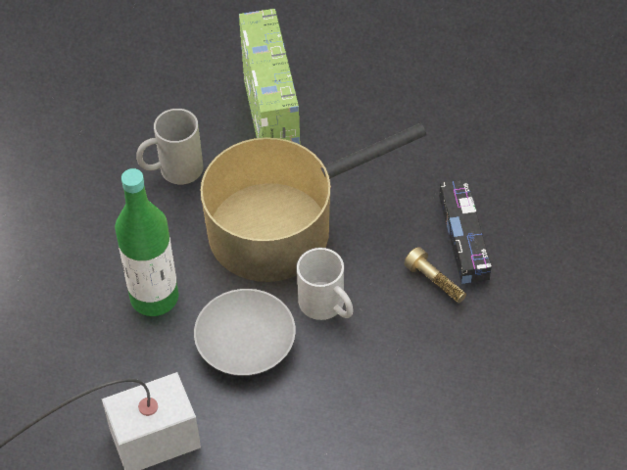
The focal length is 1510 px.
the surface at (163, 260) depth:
223 cm
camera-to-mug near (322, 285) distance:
225 cm
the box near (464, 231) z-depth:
237 cm
